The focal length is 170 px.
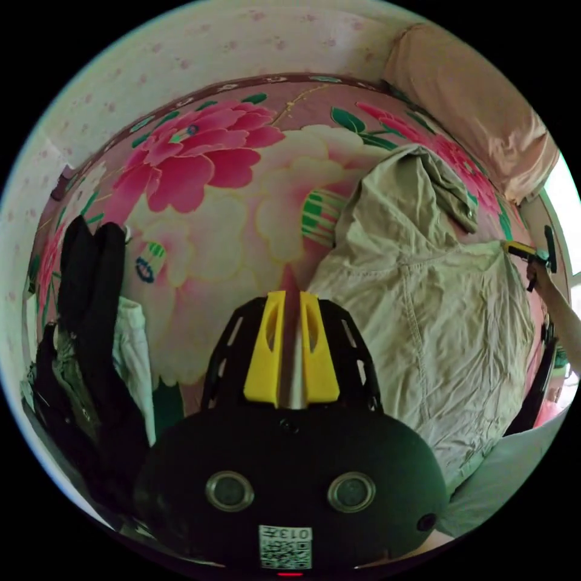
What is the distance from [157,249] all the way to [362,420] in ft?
0.998

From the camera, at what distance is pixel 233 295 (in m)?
0.196

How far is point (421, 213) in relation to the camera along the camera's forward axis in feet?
0.658

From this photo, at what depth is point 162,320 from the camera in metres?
0.187

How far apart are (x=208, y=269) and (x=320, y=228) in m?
0.158

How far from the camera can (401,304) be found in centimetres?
18.4

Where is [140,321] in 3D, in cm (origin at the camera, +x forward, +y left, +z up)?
(17.0, 20.1, -3.4)

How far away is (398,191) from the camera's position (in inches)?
8.38

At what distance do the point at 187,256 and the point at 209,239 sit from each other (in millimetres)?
39

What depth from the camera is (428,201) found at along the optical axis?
0.199 m

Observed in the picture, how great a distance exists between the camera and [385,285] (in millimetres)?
184

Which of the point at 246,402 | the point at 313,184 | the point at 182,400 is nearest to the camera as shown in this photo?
the point at 246,402

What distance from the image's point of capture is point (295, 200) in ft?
0.743

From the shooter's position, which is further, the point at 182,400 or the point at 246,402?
the point at 182,400

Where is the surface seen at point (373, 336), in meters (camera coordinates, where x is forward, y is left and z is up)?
(0.177, -0.091, -0.046)

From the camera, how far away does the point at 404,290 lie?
185 millimetres

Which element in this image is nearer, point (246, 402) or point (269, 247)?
point (246, 402)

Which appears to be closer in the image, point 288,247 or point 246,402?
point 246,402

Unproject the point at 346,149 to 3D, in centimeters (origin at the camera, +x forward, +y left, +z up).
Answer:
(25.8, -10.9, 29.6)

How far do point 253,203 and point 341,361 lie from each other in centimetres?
23.7

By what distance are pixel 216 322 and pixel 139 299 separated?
13.9cm

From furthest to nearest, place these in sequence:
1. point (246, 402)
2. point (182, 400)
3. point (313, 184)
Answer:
1. point (313, 184)
2. point (182, 400)
3. point (246, 402)

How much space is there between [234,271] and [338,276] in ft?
0.407
